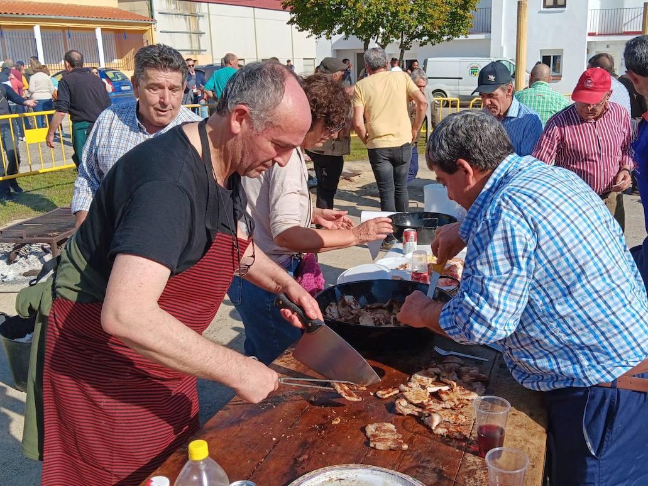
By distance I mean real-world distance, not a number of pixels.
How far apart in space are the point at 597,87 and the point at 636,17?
30.1m

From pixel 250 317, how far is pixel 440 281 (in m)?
0.97

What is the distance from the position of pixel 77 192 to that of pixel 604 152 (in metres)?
3.67

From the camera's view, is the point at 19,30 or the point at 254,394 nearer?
the point at 254,394

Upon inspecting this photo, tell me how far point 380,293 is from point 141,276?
1.53 m

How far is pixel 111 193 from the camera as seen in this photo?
1.88m

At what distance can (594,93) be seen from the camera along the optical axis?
4520 mm

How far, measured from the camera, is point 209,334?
5.31m

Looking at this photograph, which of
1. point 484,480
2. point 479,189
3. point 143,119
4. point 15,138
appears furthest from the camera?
point 15,138

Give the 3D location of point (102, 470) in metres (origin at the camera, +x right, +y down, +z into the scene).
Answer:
(-0.75, 0.78, 2.25)

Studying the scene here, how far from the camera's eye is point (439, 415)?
6.69 ft

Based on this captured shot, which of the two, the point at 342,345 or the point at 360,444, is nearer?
the point at 360,444

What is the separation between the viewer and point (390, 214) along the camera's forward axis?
4546mm

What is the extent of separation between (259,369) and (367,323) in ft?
2.90

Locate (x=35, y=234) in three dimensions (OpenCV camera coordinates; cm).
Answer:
(-274, -8, 632)

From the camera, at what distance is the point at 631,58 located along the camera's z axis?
4.11 meters

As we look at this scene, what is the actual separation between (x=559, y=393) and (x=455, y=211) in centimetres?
329

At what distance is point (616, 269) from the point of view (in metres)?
1.91

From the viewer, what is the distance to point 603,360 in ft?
6.41

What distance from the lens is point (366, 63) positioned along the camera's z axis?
7511 mm

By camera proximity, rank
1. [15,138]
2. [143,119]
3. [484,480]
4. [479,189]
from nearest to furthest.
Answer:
[484,480]
[479,189]
[143,119]
[15,138]

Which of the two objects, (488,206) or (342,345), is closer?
(488,206)

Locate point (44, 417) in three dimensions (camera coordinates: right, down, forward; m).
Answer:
(-0.97, 0.61, 2.30)
